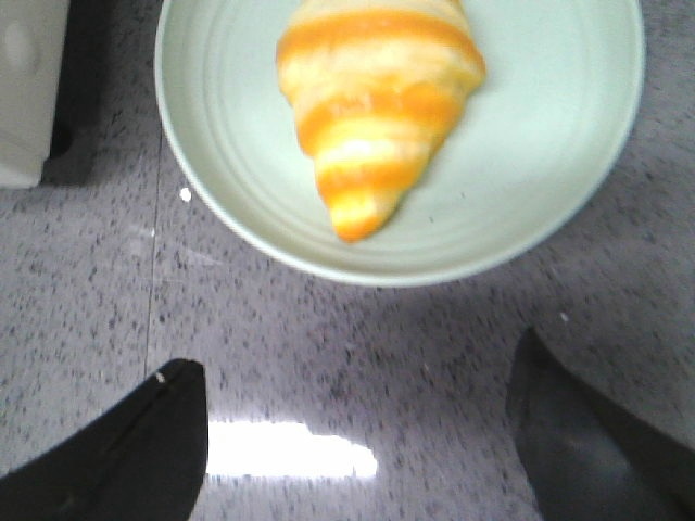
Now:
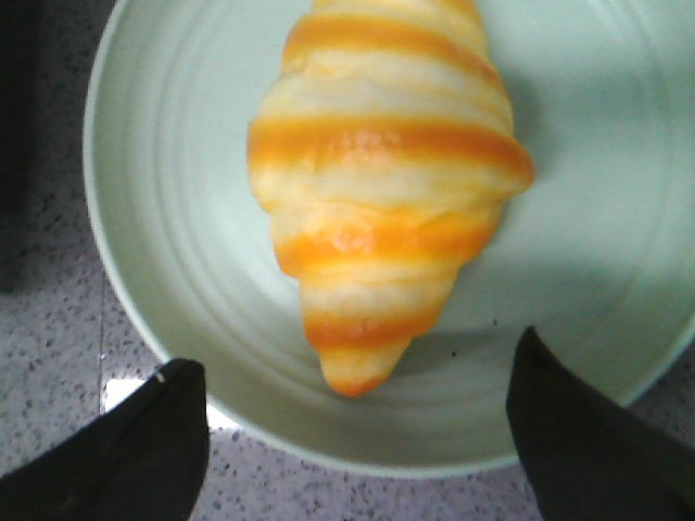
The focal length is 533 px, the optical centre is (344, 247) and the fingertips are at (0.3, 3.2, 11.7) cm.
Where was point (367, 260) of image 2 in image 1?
[366, 117]
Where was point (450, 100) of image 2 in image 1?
[424, 2]
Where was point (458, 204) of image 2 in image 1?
[431, 75]
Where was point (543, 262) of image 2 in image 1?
[497, 150]
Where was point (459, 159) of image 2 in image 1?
[431, 38]
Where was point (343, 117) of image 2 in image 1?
[349, 12]
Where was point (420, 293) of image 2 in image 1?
[405, 148]
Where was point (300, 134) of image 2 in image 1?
[318, 28]
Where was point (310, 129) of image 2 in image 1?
[325, 24]
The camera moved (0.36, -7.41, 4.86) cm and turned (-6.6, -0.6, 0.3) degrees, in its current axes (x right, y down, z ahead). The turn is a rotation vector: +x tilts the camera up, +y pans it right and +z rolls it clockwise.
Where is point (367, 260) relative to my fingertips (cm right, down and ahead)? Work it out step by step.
Match in image 1: (366, 117)
Lens distortion: small
Without the rotation = (366, 117) rotated by (6.6, 0.6, -0.3) degrees = (372, 50)
Shift in y = 50 - 260 = -210 px
Pixels from centre = 50 - 247 = -197 px
Depth = (focal length * move down - pixels from centre * move ahead) / shift = (533 * (-7.41) - (-197) * 4.86) / (-210) = (-3949.53 - (-957.42)) / (-210) = -2992.11 / (-210) = 14.2 cm
Right of the camera = (x - centre x) * depth / focal length = (367 - 344) * 14.2 / 533 = 0.6 cm
Down from the camera = (y - centre y) * depth / focal length = (260 - 247) * 14.2 / 533 = 0.3 cm
Offset = (right, down, depth) - fingertips = (0.6, 0.3, 14.2) - (0.3, 3.2, 11.7) = (0.3, -2.9, 2.5) cm
Between the fingers? no
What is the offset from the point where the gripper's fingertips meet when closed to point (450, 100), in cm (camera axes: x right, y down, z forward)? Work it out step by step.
Match in image 1: (424, 2)
Lens distortion: small
Without the rotation = (424, 2) rotated by (6.6, 0.6, -0.3) degrees = (433, -78)
Shift in y = -78 - 100 = -178 px
Pixels from centre = -78 - 247 = -325 px
Depth = (focal length * move down - pixels from centre * move ahead) / shift = (533 * (-7.41) - (-325) * 4.86) / (-178) = (-3949.53 - (-1579.5)) / (-178) = -2370.03 / (-178) = 13.3 cm
Right of the camera = (x - centre x) * depth / focal length = (450 - 344) * 13.3 / 533 = 2.6 cm
Down from the camera = (y - centre y) * depth / focal length = (100 - 247) * 13.3 / 533 = -3.7 cm
Offset = (right, down, depth) - fingertips = (2.6, -3.7, 13.3) - (0.3, 3.2, 11.7) = (2.3, -6.9, 1.6) cm
Between the fingers? no
